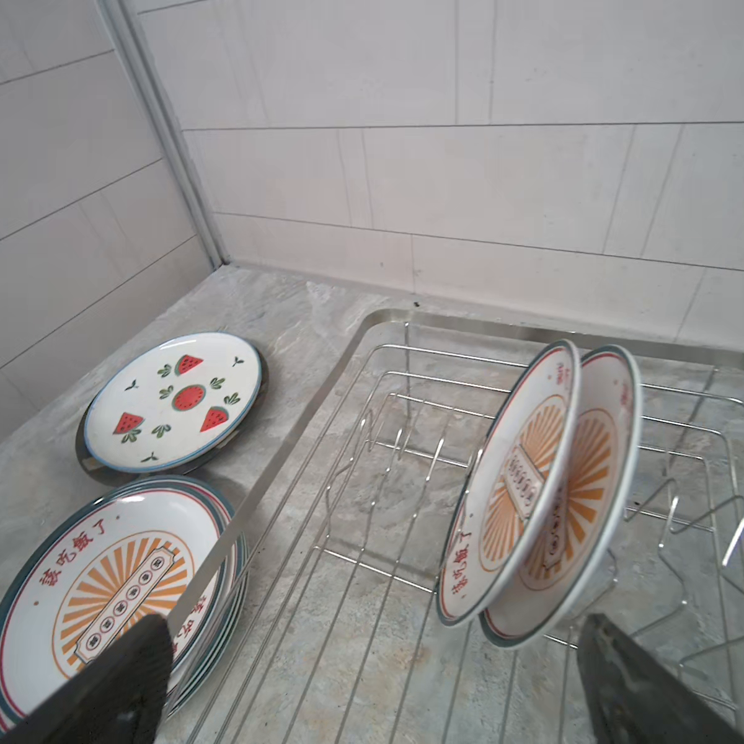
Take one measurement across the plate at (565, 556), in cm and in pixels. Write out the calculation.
Real span ~ 14.4 cm
Edges: (521, 644), (633, 358)
Span in the image = sqrt((633 - 521)**2 + (644 - 358)**2) = 307 px
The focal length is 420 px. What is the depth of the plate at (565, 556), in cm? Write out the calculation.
Distance = focal length * real span / span in the image = 420 * 14.4 / 307 = 19.7 cm
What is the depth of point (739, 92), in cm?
34.3
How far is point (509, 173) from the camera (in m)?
0.468
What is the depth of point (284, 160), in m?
0.604
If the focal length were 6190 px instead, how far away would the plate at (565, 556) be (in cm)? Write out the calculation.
Distance = focal length * real span / span in the image = 6190 * 14.4 / 307 = 290.3 cm
